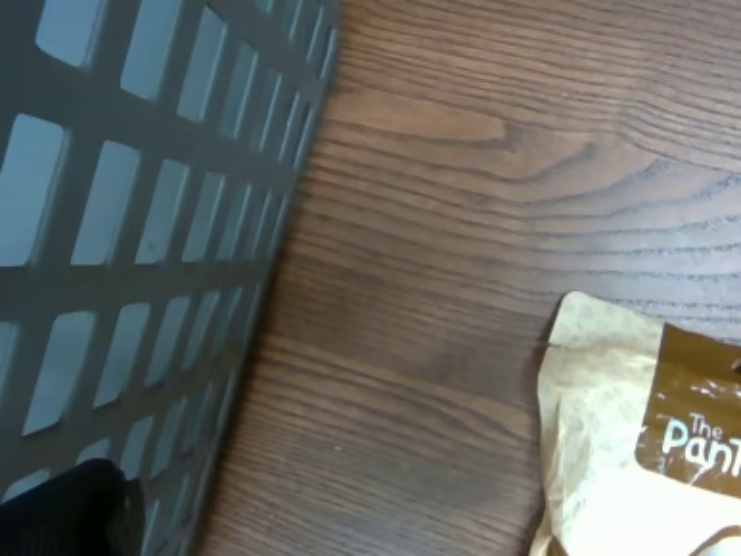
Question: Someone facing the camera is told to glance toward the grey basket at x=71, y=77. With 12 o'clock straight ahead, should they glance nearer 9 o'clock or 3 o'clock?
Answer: 3 o'clock

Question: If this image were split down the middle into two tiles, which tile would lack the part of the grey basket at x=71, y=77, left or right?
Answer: right

